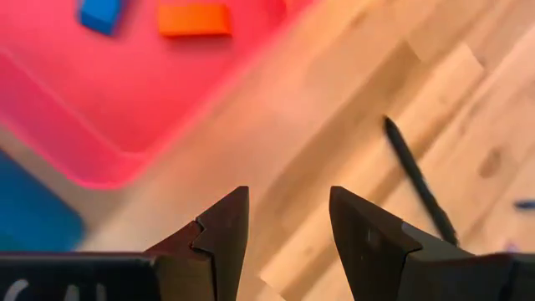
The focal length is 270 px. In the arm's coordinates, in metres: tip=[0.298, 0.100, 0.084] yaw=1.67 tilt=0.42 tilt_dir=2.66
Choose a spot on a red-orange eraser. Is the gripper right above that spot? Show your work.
Red-orange eraser: at (196, 19)
Where the gripper would land: (252, 178)
Offset right in the picture ~ -0.041 m
Offset up in the picture ~ 0.110 m
Picture right, in the arm's axes = (cos(yaw), sin(yaw)) = (cos(1.67), sin(1.67)) = (-0.099, 0.995)
Picture up, in the arm's axes = (-sin(yaw), cos(yaw)) = (-0.995, -0.099)
Move = offset right * picture right + offset up * picture up = -0.041 * (-0.099, 0.995) + 0.110 * (-0.995, -0.099) = (-0.105, -0.052) m
Goal = tip + move = (0.298, 0.100) + (-0.105, -0.052) = (0.193, 0.048) m
Length of the move = sqrt((-0.105)**2 + (-0.052)**2) = 0.117 m
Lined up (within 0.02 m)? 0.117 >= 0.02, so no
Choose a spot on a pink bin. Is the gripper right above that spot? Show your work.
Pink bin: at (103, 94)
Where the gripper would land: (252, 178)
Offset right in the picture ~ -0.101 m
Offset up in the picture ~ 0.058 m
Picture right, in the arm's axes = (cos(yaw), sin(yaw)) = (cos(1.67), sin(1.67)) = (-0.099, 0.995)
Picture up, in the arm's axes = (-sin(yaw), cos(yaw)) = (-0.995, -0.099)
Move = offset right * picture right + offset up * picture up = -0.101 * (-0.099, 0.995) + 0.058 * (-0.995, -0.099) = (-0.048, -0.106) m
Goal = tip + move = (0.298, 0.100) + (-0.048, -0.106) = (0.250, -0.006) m
Length of the move = sqrt((-0.048)**2 + (-0.106)**2) = 0.116 m
Lined up (within 0.02 m)? 0.116 >= 0.02, so no
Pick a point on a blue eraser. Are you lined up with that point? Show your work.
Blue eraser: at (99, 12)
Where the gripper would land: (252, 178)
Offset right in the picture ~ -0.100 m
Offset up in the picture ~ 0.107 m
Picture right, in the arm's axes = (cos(yaw), sin(yaw)) = (cos(1.67), sin(1.67)) = (-0.099, 0.995)
Picture up, in the arm's axes = (-sin(yaw), cos(yaw)) = (-0.995, -0.099)
Move = offset right * picture right + offset up * picture up = -0.100 * (-0.099, 0.995) + 0.107 * (-0.995, -0.099) = (-0.097, -0.110) m
Goal = tip + move = (0.298, 0.100) + (-0.097, -0.110) = (0.201, -0.010) m
Length of the move = sqrt((-0.097)**2 + (-0.110)**2) = 0.147 m
Lined up (within 0.02 m)? 0.147 >= 0.02, so no
